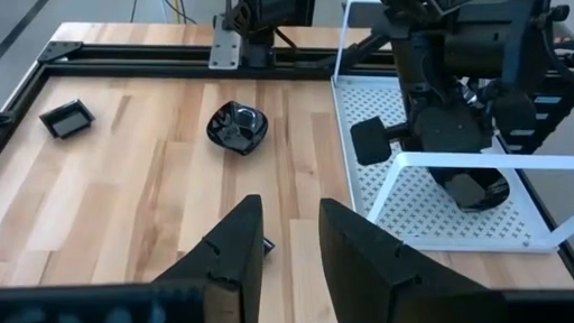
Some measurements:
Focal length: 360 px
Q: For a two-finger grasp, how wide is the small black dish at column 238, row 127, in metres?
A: ~0.080 metres.
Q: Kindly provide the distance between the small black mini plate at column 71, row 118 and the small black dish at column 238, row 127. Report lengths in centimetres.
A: ~25.4 centimetres.
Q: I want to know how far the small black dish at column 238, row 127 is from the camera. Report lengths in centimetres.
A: ~52.2 centimetres.
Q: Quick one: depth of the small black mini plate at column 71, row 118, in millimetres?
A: ~543 millimetres.
